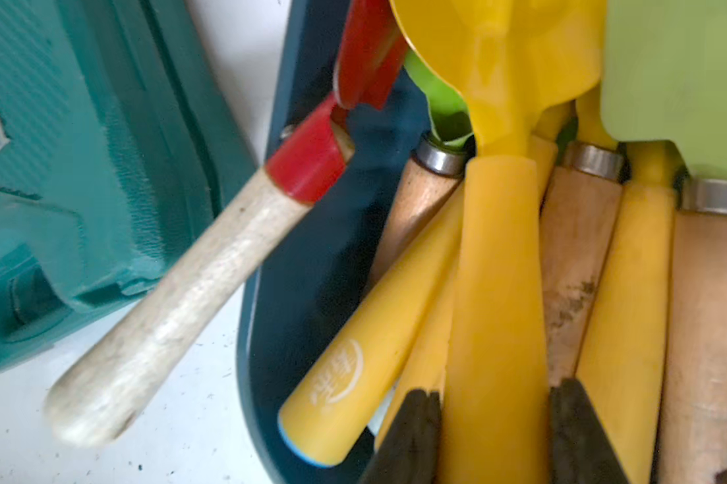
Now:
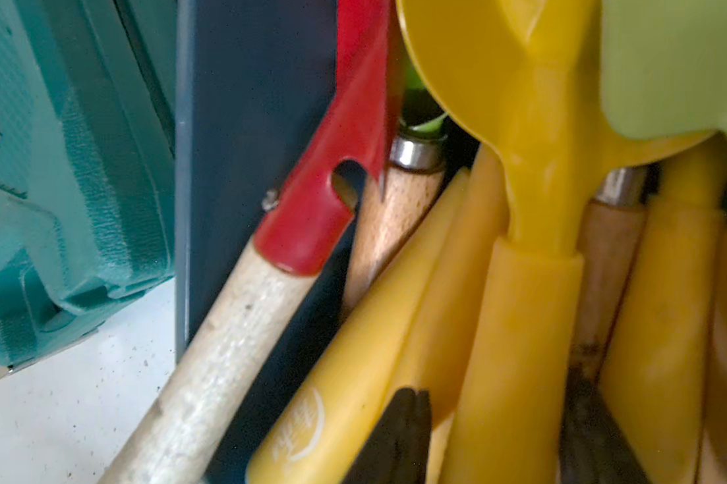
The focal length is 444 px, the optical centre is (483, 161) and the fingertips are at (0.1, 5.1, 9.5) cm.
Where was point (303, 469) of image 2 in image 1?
[340, 409]
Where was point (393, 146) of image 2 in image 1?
[429, 154]
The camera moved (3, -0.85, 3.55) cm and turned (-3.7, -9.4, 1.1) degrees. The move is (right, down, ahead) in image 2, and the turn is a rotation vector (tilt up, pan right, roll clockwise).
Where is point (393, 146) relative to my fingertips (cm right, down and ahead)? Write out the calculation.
Match in image 1: (429, 154)
Lens distortion: small
Corrected for the turn = (429, 154) rotated by (3.7, 9.4, -1.1) degrees = (502, 126)
Parallax in x = 502 - 393 = 109 px
Pixels from centre = 502 - 483 = 19 px
Depth = (focal length × move right - pixels from centre × move ahead) / parallax = (444 × 3 - 19 × 3.55) / 109 = (1332 - 67.45) / 109 = 1264.55 / 109 = 11.6 cm
Right of the camera = (x - centre x) × depth / focal length = (393 - 483) × 11.6 / 444 = -2.4 cm
Down from the camera = (y - centre y) × depth / focal length = (146 - 161) × 11.6 / 444 = -0.4 cm
From the fingertips = (right, down, depth) - fingertips = (-2.4, -0.4, 11.6) - (0.1, 5.1, 9.5) = (-2.5, -5.5, 2.1) cm
Between the fingers? no
